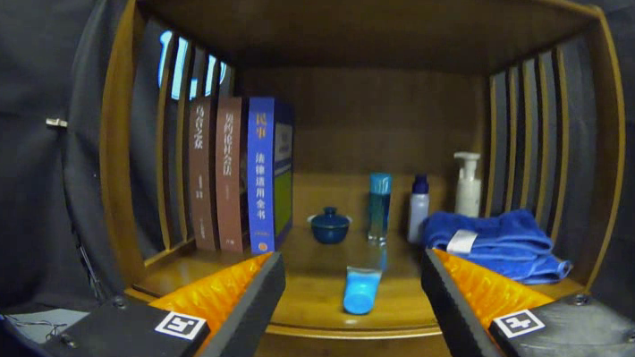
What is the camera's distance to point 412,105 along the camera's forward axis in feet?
1.765

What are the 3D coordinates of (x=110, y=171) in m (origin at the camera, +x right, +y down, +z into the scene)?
(-0.214, 0.001, 0.247)

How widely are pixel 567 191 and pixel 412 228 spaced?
667 mm

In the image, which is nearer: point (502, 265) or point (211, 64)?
point (502, 265)

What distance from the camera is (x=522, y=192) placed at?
15.56 inches

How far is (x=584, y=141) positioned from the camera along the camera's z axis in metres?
0.617

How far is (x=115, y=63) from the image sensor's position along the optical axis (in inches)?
8.96

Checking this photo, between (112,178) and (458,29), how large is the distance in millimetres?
452

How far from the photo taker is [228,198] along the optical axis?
0.425 m

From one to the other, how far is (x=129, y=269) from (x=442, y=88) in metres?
0.627

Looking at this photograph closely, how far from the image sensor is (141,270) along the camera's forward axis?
287 millimetres

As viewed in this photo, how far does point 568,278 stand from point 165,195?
0.541m

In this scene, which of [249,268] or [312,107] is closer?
[249,268]

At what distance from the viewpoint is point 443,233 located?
1.116ft

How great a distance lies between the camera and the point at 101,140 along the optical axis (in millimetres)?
236

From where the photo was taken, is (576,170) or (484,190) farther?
(576,170)

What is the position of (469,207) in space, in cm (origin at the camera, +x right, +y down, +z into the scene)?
(26.4, 6.5, 46.4)
